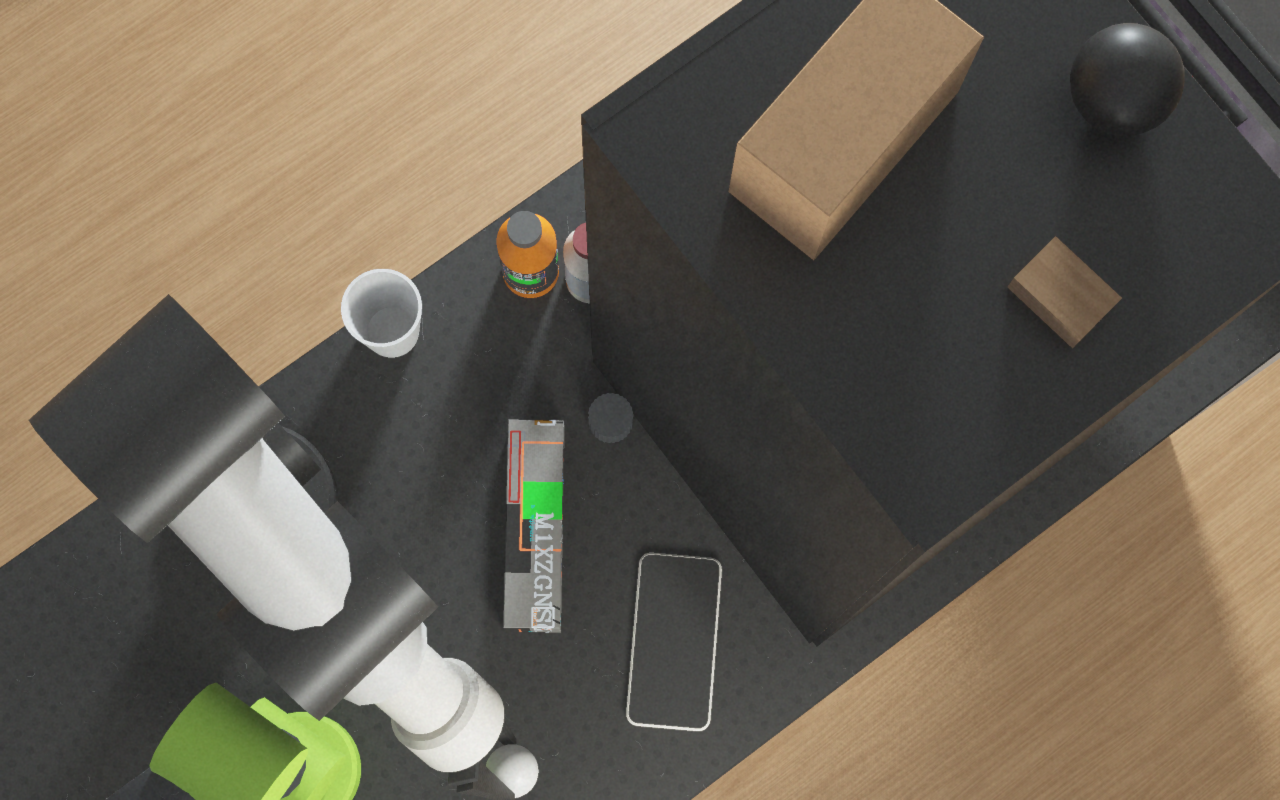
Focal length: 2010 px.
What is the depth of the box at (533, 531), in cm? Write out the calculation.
Real size ≈ 18.8 cm
Edges: (531, 631), (537, 420)
Size in pixels = √((537 - 531)² + (631 - 420)²) = 211 px
Distance = focal length × real size / size in pixels = 2010 × 18.8 / 211 = 179.1 cm
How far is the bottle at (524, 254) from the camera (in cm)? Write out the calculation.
Real size ≈ 5.0 cm
Edges: (499, 257), (556, 251)
Size in pixels = √((556 - 499)² + (257 - 251)²) = 57 px
Distance = focal length × real size / size in pixels = 2010 × 5.0 / 57 = 176.3 cm
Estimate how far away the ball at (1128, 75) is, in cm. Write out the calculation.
Real size ≈ 6.5 cm
Edges: (1101, 130), (1152, 28)
Size in pixels = √((1152 - 1101)² + (130 - 28)²) = 114 px
Distance = focal length × real size / size in pixels = 2010 × 6.5 / 114 = 114.6 cm
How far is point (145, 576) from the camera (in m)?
1.80
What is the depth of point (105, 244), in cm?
275.5
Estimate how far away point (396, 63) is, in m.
2.81
